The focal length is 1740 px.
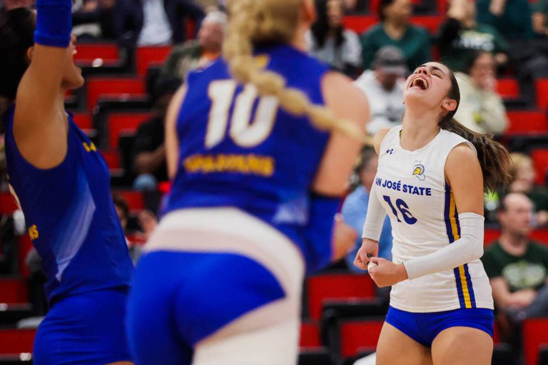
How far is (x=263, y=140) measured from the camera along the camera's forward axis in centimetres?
403

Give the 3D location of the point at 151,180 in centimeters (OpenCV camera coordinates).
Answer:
(-94, -2, 1326)

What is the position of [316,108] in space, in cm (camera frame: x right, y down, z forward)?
(10, -17, 404)

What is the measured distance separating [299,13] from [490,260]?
8.49m

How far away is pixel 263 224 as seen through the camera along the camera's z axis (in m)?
4.00

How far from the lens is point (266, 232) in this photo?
13.1ft

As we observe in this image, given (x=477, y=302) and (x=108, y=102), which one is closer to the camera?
(x=477, y=302)

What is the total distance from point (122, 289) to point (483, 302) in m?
1.82

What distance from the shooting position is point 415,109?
6976mm

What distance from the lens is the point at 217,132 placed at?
4.08 metres

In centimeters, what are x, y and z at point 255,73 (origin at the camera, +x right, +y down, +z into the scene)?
(-4, -26, 407)

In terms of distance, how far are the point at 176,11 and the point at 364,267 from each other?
1158 centimetres

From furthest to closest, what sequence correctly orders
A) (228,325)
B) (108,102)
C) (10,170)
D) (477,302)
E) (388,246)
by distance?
(108,102) → (388,246) → (477,302) → (10,170) → (228,325)

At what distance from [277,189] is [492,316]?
302 centimetres

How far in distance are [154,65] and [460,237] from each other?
33.9 feet

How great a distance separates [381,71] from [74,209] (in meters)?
9.48

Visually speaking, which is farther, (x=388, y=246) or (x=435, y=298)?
(x=388, y=246)

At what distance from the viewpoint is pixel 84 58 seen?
1685cm

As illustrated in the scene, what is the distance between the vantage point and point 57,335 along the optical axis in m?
5.28

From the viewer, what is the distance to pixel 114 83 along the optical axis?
15864mm

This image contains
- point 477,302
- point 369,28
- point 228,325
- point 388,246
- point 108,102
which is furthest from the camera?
point 369,28

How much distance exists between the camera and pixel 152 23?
18.1 m

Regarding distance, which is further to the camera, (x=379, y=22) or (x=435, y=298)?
(x=379, y=22)
